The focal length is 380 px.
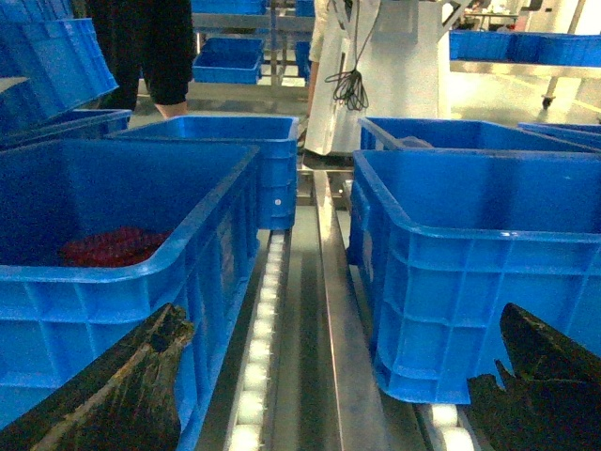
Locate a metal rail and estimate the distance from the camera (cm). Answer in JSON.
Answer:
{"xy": [329, 282], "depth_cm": 50.5}

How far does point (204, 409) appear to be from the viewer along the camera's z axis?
312mm

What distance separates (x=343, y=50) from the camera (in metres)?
1.304

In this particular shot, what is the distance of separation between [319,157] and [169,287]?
1241 mm

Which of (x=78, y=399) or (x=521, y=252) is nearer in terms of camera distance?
(x=78, y=399)

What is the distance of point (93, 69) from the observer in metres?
0.907

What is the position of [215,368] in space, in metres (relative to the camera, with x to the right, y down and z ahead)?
(-0.089, 0.126, 0.354)

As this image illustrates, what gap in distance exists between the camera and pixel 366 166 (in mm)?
475

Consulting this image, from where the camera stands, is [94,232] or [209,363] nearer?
[209,363]

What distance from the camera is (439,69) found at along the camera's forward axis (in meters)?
1.338

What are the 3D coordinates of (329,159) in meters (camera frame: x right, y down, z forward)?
(0.067, -0.275, 1.404)

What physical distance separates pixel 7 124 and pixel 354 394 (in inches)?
29.19

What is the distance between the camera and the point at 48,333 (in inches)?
8.47

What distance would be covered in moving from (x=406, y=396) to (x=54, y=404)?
307 millimetres

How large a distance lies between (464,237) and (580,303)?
0.386 ft

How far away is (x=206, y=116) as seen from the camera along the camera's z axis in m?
1.003

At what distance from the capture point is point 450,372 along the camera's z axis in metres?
0.319

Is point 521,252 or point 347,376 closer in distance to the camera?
point 521,252

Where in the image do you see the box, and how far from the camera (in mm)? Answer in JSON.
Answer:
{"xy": [479, 272], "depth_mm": 279}
